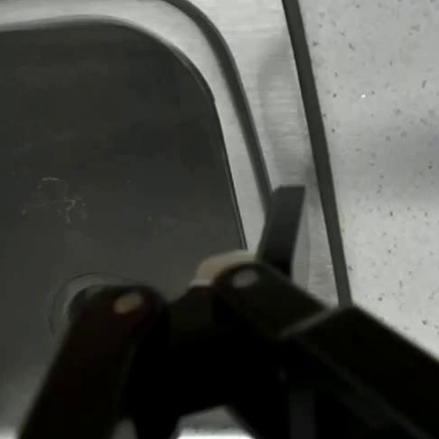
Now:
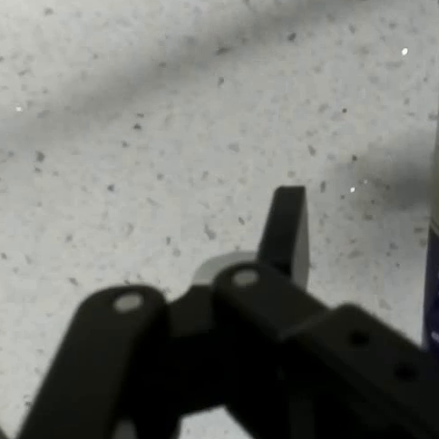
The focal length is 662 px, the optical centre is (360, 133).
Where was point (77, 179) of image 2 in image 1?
out of view
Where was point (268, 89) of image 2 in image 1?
out of view
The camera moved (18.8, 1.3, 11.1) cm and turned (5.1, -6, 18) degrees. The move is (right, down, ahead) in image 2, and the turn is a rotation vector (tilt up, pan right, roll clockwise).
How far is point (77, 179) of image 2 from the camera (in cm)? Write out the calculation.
Same point in image 1: out of view, so can't triangulate
Depth by eye ≈ 19.1 cm
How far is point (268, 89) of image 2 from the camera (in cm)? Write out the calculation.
Same point in image 1: out of view, so can't triangulate
Depth by eye ≈ 17.7 cm
